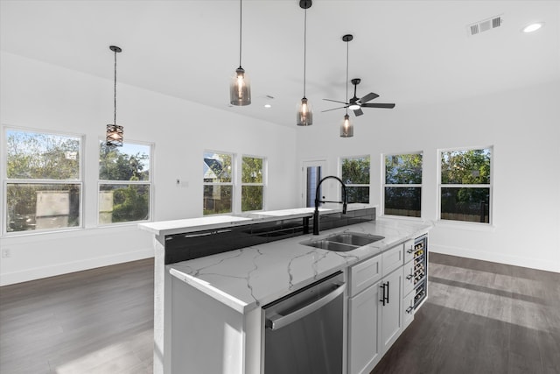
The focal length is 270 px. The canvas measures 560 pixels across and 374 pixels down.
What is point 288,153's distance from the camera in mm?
7410

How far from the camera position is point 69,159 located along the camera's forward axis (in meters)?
3.96

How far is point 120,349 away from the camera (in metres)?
2.09

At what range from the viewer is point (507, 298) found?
3158 mm

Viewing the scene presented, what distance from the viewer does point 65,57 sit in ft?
11.4

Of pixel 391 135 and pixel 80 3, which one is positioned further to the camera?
pixel 391 135

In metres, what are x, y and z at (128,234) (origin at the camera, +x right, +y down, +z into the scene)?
(-2.52, 0.79, 4.46)

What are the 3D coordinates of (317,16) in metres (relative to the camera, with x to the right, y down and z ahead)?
(0.36, -1.64, 2.58)

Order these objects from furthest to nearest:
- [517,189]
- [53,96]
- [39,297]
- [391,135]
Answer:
[391,135], [517,189], [53,96], [39,297]

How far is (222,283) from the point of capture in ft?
3.91

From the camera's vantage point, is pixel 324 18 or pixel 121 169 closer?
pixel 324 18

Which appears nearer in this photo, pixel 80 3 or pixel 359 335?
pixel 359 335

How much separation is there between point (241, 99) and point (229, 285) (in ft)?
4.66

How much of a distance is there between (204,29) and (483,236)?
5.43m

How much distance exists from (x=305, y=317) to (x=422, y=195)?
16.4 feet

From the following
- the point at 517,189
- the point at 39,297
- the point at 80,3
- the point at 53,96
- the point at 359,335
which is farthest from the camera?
the point at 517,189

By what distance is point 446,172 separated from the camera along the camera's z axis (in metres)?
5.23

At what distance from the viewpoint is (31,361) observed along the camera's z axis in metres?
1.94

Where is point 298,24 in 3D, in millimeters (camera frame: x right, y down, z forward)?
(189, -1638, 2705)

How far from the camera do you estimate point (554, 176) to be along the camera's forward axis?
4137mm

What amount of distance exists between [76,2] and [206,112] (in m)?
3.11

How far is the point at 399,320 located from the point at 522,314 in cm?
164

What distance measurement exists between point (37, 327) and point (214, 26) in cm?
327
